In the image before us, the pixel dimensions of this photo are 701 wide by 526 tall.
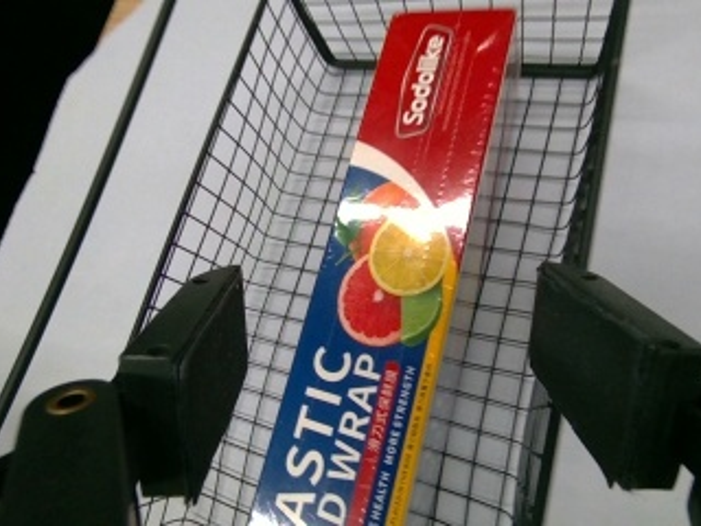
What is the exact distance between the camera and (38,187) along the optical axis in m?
0.335

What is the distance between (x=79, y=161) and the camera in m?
0.330

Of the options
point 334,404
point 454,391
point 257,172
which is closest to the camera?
point 334,404

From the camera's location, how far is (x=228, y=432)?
0.233 meters

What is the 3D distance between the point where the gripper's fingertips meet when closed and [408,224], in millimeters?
63

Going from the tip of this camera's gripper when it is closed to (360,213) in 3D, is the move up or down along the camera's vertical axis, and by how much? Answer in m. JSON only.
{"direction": "up", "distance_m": 0.025}

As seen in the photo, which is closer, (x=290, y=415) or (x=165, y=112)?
(x=290, y=415)

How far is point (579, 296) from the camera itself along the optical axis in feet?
0.267

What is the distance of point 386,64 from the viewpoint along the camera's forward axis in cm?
19.5

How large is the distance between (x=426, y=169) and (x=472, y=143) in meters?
0.019

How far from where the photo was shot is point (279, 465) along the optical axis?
0.526ft

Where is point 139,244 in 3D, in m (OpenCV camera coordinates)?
(-0.128, -0.011, 0.289)

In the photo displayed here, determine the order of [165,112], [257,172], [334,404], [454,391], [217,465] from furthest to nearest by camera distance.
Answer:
[165,112]
[257,172]
[217,465]
[454,391]
[334,404]

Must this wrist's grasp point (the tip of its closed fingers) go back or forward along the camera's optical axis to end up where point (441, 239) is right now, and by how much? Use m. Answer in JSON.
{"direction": "forward", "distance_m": 0.054}

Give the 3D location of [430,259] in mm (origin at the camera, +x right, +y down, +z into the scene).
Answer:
(28, -1, 165)

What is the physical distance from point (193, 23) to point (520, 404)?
1.059 ft

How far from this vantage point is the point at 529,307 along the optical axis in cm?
20.6

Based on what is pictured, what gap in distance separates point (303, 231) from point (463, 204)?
0.108m

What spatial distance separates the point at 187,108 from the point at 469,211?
8.79 inches

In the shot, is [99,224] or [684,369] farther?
[99,224]

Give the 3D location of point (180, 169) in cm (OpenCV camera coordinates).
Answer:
(-10.6, -5.8, 29.7)

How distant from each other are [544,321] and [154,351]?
7.0 centimetres

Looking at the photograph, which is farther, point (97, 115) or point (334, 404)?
point (97, 115)

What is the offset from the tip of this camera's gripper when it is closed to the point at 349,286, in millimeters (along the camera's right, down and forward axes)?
(-9, 2, 59)

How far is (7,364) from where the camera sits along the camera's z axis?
294 millimetres

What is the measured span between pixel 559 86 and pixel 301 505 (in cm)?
21.6

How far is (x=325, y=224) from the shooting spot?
0.250m
